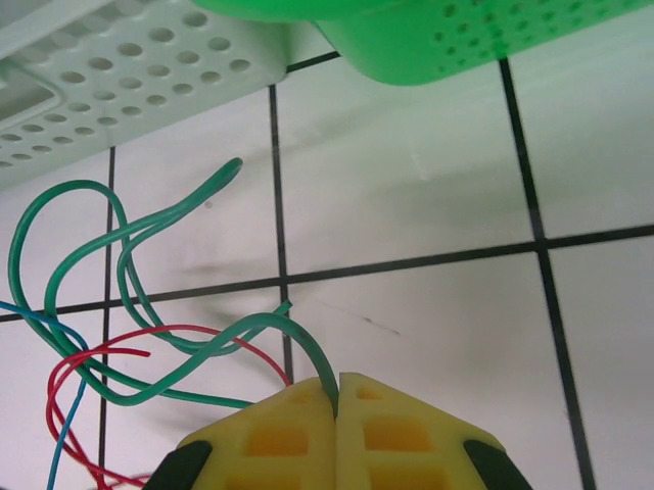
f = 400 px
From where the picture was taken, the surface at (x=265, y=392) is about 17 cm away.
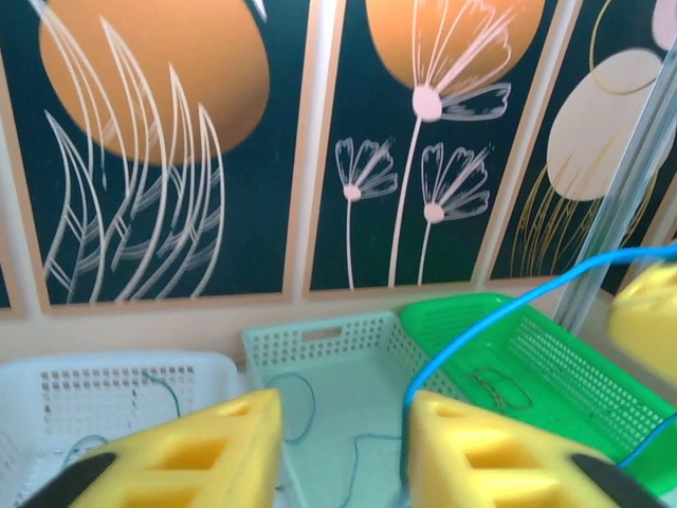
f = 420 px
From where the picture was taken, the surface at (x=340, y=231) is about 63 cm away.
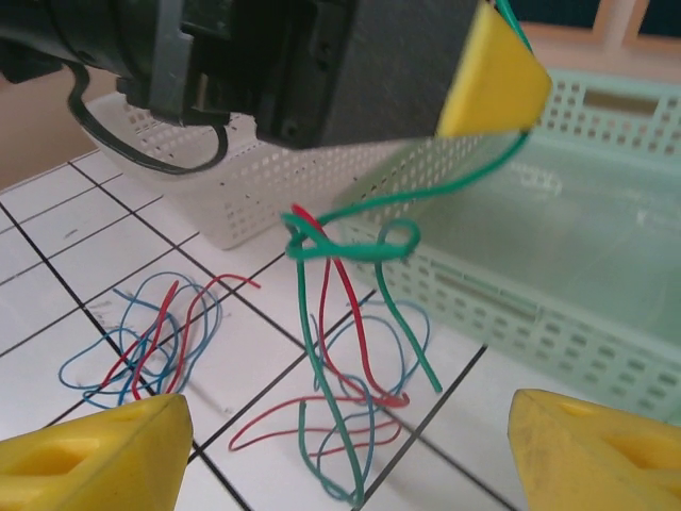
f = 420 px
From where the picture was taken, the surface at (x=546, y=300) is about 23 cm away.
